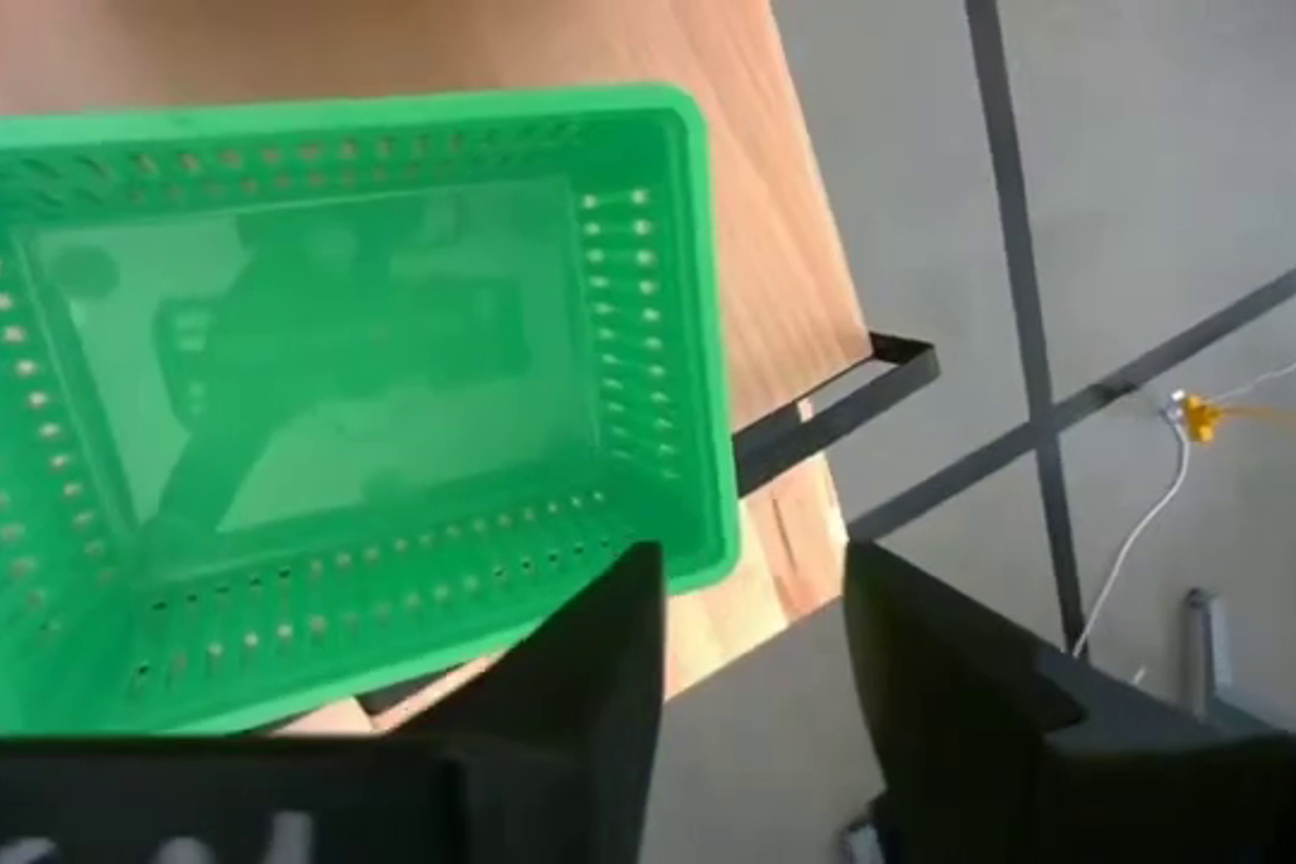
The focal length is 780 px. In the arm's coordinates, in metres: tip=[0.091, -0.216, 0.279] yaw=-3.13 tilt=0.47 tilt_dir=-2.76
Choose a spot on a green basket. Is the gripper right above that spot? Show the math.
Green basket: pixel (330, 394)
Going straight down, the gripper lands at: (520, 414)
Gap right in the image: about -0.052 m
Gap up in the image: about 0.010 m
Image right, in the arm's axes = (cos(yaw), sin(yaw)) = (cos(-3.13), sin(-3.13)) = (-1.000, -0.012)
Image up, in the arm's axes = (-sin(yaw), cos(yaw)) = (0.012, -1.000)
Move = gap right * image right + gap up * image up = -0.052 * (-1.000, -0.012) + 0.010 * (0.012, -1.000) = (0.052, -0.009) m
New position = tip + move = (0.091, -0.216) + (0.052, -0.009) = (0.143, -0.225) m
Length of the move = sqrt(0.052^2 + (-0.009)^2) = 0.053 m
Lined up (within 0.02 m)? 0.053 >= 0.02, so no
